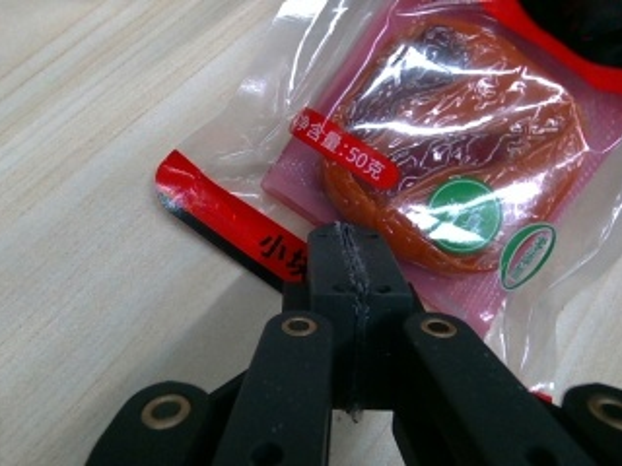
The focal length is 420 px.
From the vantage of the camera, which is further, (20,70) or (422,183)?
(20,70)

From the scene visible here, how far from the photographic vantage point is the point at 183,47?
0.133m

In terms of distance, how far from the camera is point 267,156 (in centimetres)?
12.5

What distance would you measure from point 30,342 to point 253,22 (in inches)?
4.54

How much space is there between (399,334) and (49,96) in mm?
118

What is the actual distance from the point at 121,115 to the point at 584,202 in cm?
14.4

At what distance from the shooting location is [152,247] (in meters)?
0.112

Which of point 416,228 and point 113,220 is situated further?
point 113,220

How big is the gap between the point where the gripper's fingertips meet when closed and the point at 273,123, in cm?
4.8

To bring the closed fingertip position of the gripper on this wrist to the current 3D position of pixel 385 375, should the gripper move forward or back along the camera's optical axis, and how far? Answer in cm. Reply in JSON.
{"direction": "back", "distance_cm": 3.8}

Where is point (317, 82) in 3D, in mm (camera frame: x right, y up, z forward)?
(2, 47, 133)

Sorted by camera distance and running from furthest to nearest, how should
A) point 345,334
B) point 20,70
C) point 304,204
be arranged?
point 20,70 > point 304,204 > point 345,334

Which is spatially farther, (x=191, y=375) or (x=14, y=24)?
(x=14, y=24)

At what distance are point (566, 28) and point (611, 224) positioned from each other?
0.062 meters

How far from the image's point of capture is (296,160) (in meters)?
0.105

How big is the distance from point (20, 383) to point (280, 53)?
0.118 meters

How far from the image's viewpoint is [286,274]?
107 mm

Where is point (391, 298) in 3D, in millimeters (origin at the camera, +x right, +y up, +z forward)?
(14, -11, 74)

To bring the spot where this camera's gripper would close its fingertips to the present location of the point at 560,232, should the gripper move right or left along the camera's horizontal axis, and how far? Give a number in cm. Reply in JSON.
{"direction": "right", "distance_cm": 6.8}

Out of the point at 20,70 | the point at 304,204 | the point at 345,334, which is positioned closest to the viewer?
the point at 345,334

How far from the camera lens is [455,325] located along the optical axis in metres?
0.071

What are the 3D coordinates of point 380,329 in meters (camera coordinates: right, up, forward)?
(0.012, -0.017, 0.075)

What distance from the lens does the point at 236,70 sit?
0.436 feet

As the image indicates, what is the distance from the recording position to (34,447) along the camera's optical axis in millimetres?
94

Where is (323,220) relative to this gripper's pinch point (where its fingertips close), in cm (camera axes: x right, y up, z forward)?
(-0.5, 1.0, -1.5)

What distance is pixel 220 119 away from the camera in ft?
0.416
